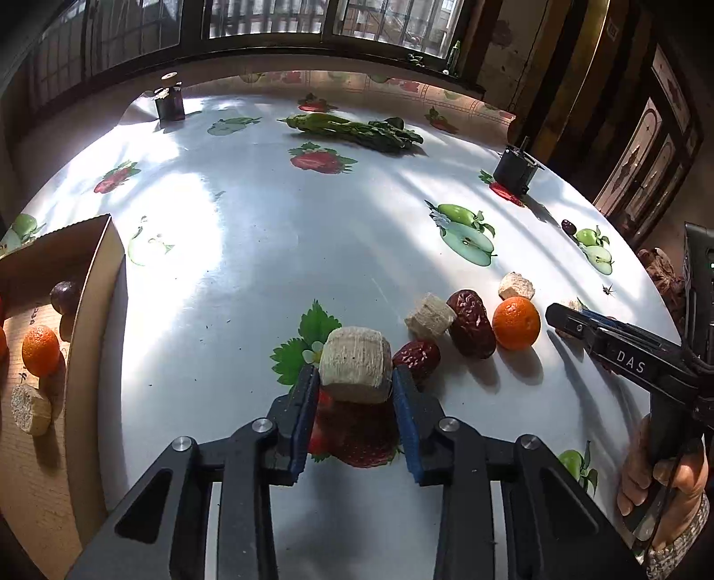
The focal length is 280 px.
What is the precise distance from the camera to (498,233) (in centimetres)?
25.6

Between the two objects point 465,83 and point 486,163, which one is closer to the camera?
point 486,163

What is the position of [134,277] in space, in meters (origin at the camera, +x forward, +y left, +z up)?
(0.148, 0.158, 0.016)

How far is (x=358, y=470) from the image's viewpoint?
11.1 centimetres

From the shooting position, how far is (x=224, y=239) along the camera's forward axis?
181 millimetres

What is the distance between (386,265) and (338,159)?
0.560ft

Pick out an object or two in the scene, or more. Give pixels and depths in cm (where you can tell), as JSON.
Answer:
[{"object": "dark plum", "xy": [65, 297]}, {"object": "pale beige chunk", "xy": [356, 369], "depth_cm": 11.2}, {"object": "orange", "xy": [516, 322], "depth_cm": 15.1}, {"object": "small dark jar", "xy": [170, 101], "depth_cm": 32.4}, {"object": "cardboard tray", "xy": [92, 312]}]

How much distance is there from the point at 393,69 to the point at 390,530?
52.81 inches

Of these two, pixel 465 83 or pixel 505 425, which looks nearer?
pixel 505 425

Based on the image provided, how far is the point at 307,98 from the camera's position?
432mm

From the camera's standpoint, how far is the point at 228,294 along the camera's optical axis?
15.6cm

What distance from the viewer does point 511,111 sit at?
40.00 inches

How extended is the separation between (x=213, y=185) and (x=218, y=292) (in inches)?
5.30

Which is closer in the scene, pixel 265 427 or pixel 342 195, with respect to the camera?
pixel 265 427

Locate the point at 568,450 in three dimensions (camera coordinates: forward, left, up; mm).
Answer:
(126, -148, -104)

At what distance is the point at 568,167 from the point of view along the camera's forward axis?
0.95 meters

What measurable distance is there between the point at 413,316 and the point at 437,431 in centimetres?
8.3

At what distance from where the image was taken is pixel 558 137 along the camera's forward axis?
83.4 cm
